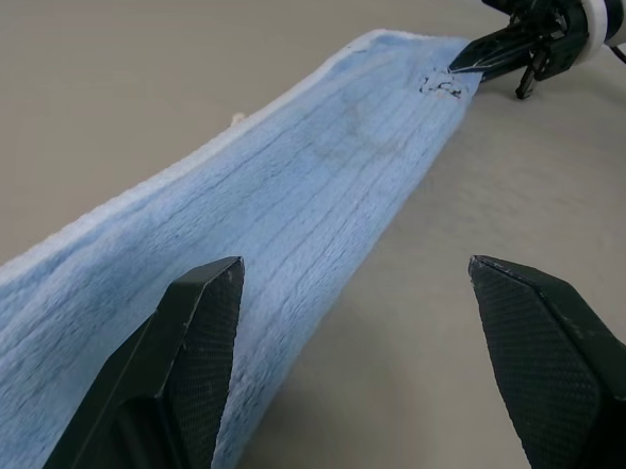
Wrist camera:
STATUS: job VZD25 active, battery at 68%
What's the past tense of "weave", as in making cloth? Wove
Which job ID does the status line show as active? The active job is VZD25.
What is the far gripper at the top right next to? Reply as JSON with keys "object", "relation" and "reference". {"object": "black gripper", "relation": "next to", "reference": "far corner of the blue towel"}
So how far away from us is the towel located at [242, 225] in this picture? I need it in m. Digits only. 0.177
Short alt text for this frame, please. A light blue towel on a plain surface, with a black gripper at its far corner.
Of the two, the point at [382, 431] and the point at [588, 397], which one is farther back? point at [382, 431]
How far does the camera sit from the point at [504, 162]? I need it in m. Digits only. 0.263
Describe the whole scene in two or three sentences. A light blue towel is stretched diagonally across a plain grey-beige surface. At the top right, a black gripper is at the towel's far corner, near some small dark marks on the cloth. Two dark ridged gripper fingers show at the bottom of the view.
